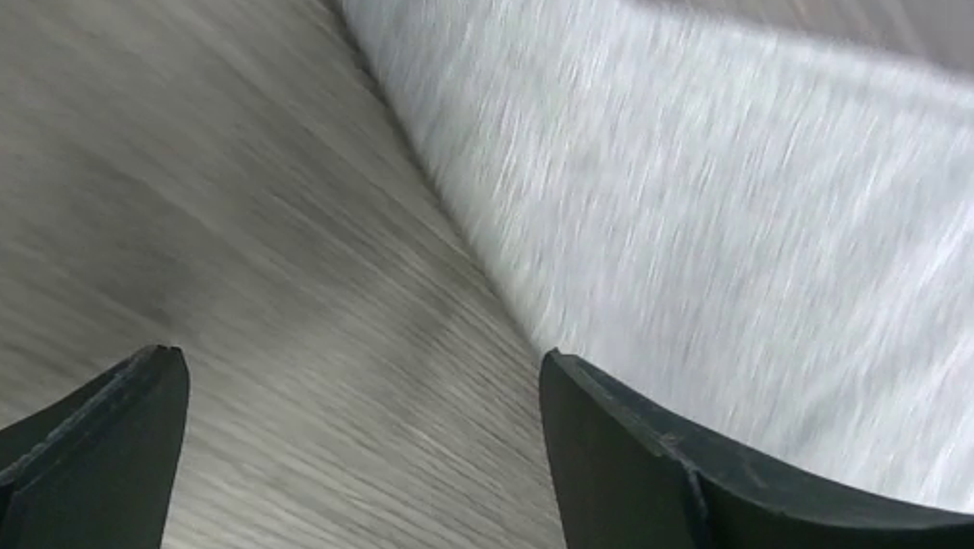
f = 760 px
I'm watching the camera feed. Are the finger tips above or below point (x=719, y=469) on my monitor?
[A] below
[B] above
[B] above
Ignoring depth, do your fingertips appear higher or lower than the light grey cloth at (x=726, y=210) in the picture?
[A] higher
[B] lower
[B] lower
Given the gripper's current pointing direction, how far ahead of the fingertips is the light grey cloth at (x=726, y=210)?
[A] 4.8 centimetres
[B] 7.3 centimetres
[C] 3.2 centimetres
[B] 7.3 centimetres
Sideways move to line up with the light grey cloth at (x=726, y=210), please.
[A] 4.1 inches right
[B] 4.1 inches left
[A] 4.1 inches right
